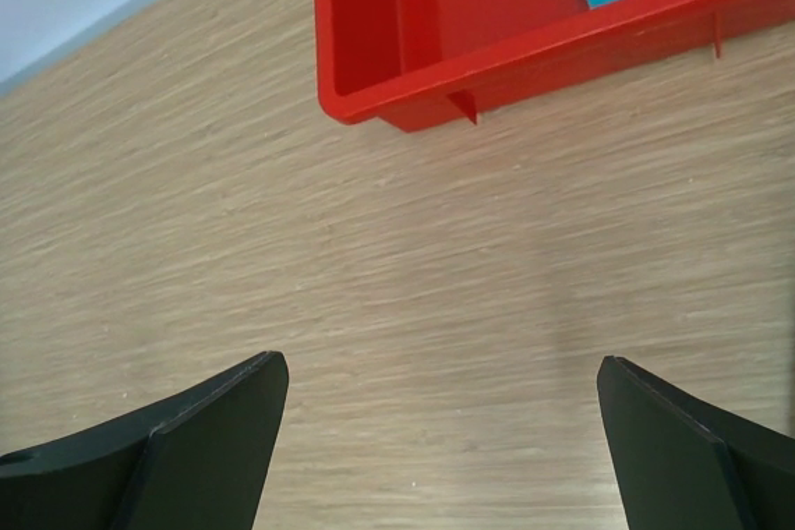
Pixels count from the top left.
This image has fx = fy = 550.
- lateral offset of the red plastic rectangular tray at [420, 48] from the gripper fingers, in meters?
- 0.019 m to the left, roughly.
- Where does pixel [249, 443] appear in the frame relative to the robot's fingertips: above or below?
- Pixel [249, 443] appears below the robot's fingertips in the frame.
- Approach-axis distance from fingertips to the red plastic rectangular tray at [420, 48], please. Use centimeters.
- The red plastic rectangular tray at [420, 48] is 30.9 cm ahead.
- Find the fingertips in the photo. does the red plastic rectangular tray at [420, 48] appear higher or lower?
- The red plastic rectangular tray at [420, 48] is higher in the photo.
